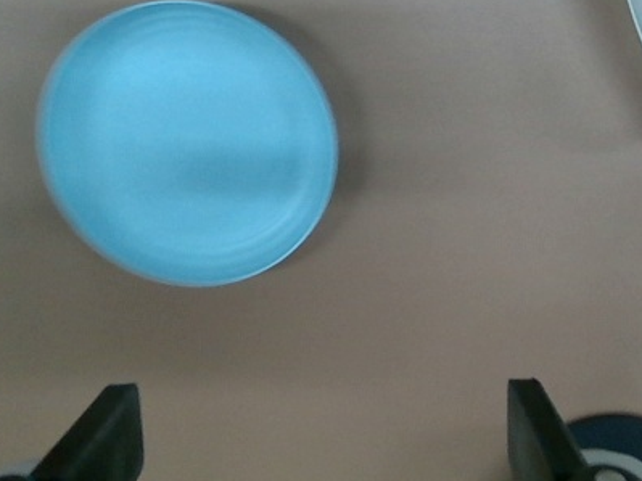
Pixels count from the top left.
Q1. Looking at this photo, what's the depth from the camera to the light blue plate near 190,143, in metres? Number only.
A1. 0.440

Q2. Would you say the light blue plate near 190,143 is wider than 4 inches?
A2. Yes.

